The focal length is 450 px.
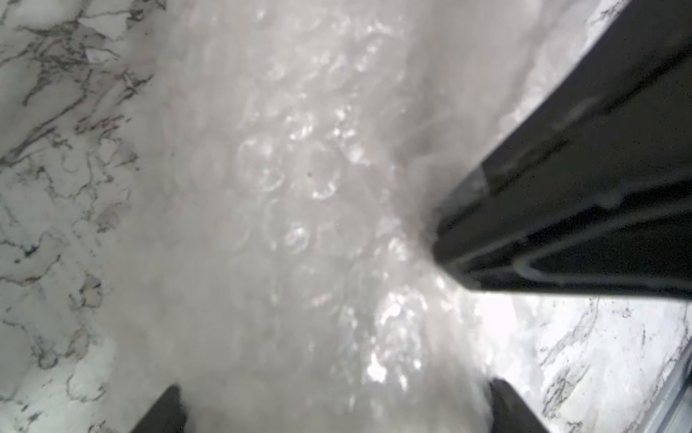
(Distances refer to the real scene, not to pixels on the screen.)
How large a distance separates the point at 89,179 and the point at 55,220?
0.042 feet

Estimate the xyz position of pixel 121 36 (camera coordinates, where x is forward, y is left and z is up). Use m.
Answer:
(0.117, 0.064, 0.048)

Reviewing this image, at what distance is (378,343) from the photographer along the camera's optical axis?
8.8cm

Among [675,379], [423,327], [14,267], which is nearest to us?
[423,327]

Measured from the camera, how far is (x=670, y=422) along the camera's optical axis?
299mm

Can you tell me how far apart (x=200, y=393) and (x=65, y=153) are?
7.2cm

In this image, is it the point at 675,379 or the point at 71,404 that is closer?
the point at 71,404

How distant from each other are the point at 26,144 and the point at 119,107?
2.4 cm

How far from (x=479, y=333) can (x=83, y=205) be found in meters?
0.10

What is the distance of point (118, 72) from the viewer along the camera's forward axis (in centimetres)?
11.8

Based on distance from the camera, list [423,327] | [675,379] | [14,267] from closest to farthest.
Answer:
[423,327], [14,267], [675,379]

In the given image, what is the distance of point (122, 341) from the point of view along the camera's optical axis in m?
0.13

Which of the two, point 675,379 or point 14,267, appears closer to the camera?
point 14,267

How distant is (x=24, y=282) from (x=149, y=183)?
3.8 cm

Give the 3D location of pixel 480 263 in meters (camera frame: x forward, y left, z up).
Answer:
(0.088, -0.025, -0.008)

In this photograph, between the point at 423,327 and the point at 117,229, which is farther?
the point at 117,229

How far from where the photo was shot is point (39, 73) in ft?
0.36

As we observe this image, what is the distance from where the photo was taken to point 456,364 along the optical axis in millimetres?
92

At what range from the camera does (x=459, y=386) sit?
9.1 centimetres

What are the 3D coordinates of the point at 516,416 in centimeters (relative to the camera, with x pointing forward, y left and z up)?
(8.9, -3.1, -3.3)

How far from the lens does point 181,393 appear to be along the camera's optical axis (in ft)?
0.31

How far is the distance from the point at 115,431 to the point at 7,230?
2.38 inches

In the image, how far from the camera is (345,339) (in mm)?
87
